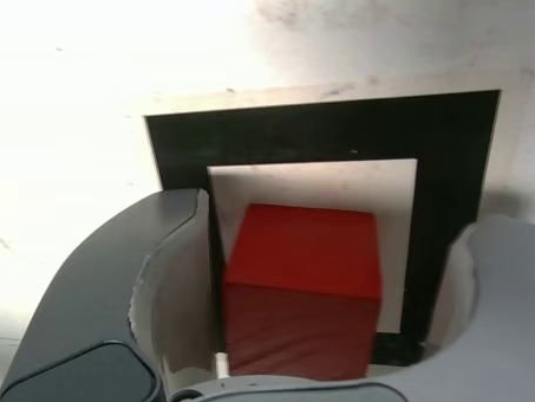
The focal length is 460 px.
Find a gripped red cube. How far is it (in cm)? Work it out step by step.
Pixel: (302, 284)
Edges: (223, 287), (381, 298)
Size in the image = sqrt((381 - 223)**2 + (298 - 287)**2) = 158 px
Physical size ~ 4.0 cm
Distance from the camera = focal length * physical size / size in the image = 460 * 4.0 / 158 = 11.6 cm
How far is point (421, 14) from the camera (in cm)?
11.0
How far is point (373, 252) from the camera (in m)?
0.128
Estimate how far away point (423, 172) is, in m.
0.132
